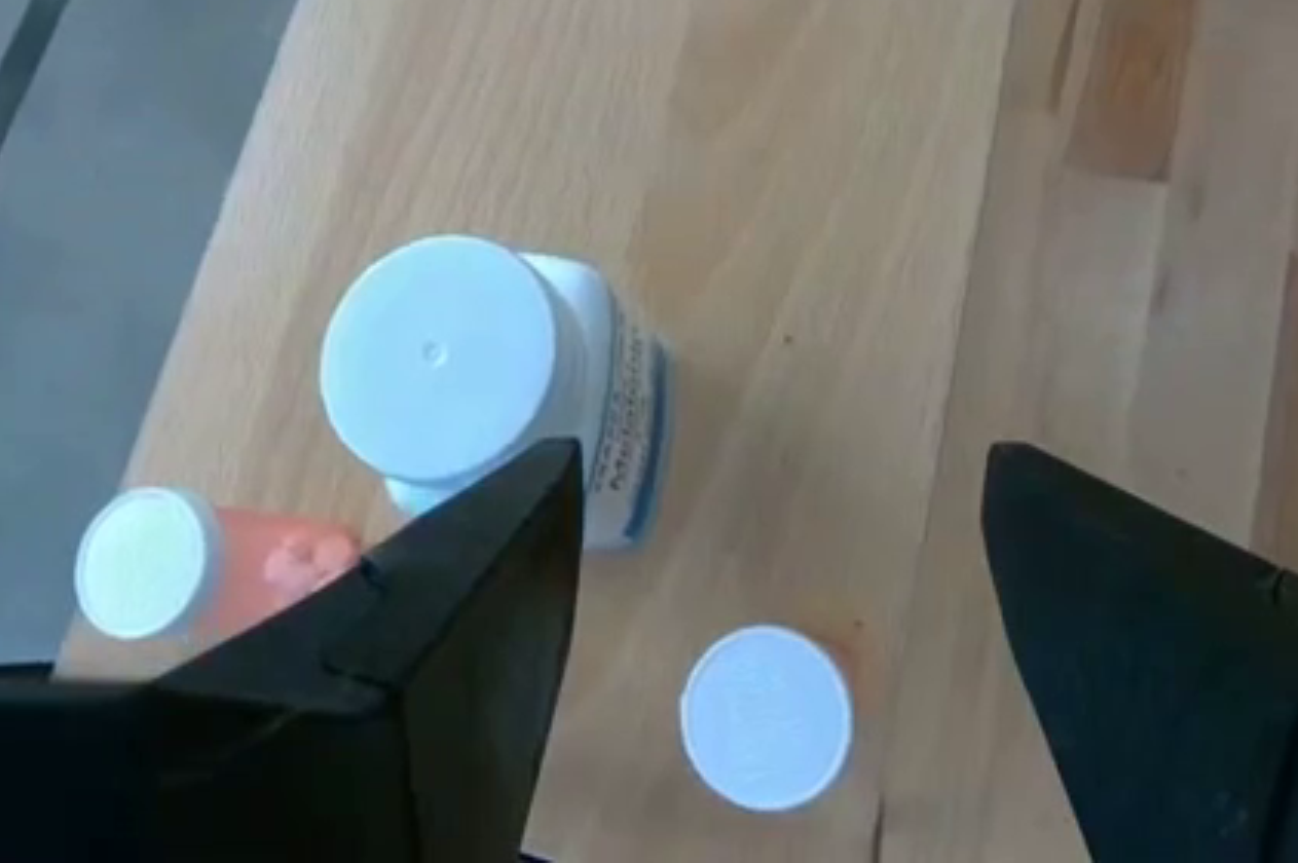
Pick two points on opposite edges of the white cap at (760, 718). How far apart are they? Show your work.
Physical size ~ 2.5 cm
Edges: (682, 718), (849, 718)
Size in the image = 849 - 682 = 167 px
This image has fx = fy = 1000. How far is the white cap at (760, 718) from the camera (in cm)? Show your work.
Distance = focal length * physical size / size in the image = 1000 * 2.5 / 167 = 15.0 cm
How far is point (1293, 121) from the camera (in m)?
0.370
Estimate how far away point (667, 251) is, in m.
0.239
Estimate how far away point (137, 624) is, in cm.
17.1
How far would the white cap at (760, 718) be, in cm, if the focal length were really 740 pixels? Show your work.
Distance = focal length * physical size / size in the image = 740 * 2.5 / 167 = 11.1 cm
